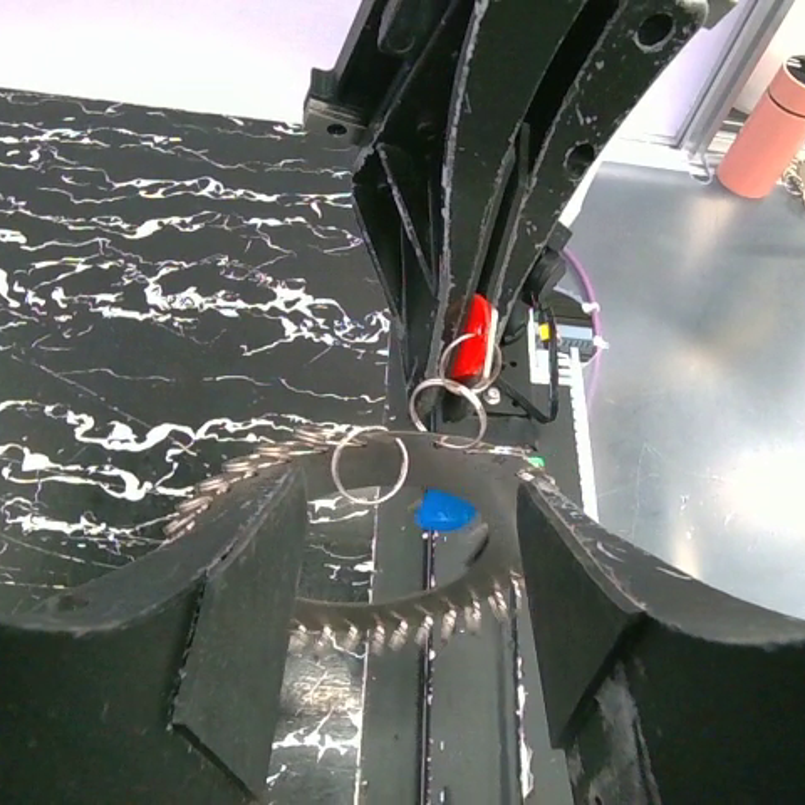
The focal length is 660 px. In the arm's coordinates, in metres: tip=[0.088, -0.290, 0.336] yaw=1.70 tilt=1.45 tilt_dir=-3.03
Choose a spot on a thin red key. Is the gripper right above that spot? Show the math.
Thin red key: at (475, 327)
Where the gripper would land: (361, 712)
Gap right in the image ≈ 0.015 m
Gap up in the image ≈ 0.047 m
Image right, in the arm's axes = (cos(yaw), sin(yaw)) = (cos(1.70), sin(1.70)) = (-0.129, 0.992)
Image up, in the arm's axes = (-sin(yaw), cos(yaw)) = (-0.992, -0.129)
Move = gap right × image right + gap up × image up = 0.015 × (-0.129, 0.992) + 0.047 × (-0.992, -0.129) = (-0.049, 0.009) m
Goal = tip + move = (0.088, -0.290) + (-0.049, 0.009) = (0.039, -0.281) m
Length of the move = √((-0.049)² + 0.009²) = 0.050 m
Lined up (within 0.02 m)? 0.050 ≥ 0.02, so no
